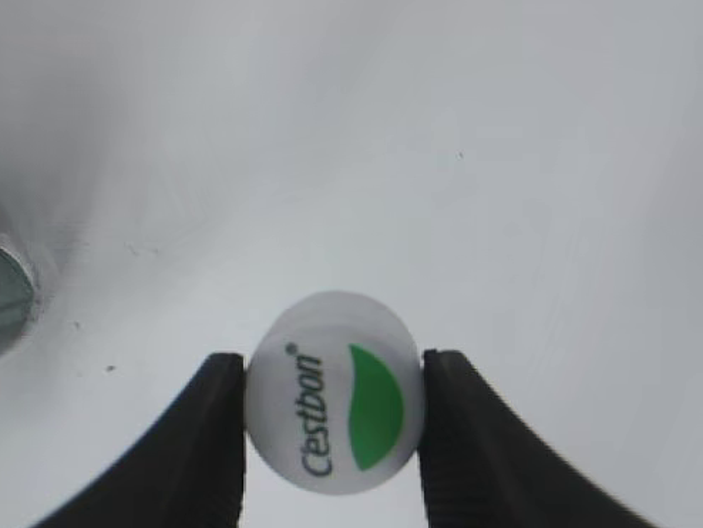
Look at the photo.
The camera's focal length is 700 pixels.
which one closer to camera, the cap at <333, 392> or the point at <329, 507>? The cap at <333, 392> is closest.
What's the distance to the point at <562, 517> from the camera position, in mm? Roughly 73 mm.
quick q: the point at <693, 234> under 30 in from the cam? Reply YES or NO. YES
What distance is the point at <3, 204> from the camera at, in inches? It's about 12.3 in away.
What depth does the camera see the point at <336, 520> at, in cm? It's roughly 34.3 cm from the lens.
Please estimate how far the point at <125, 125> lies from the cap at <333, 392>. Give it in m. Around 0.238 m, point to point.
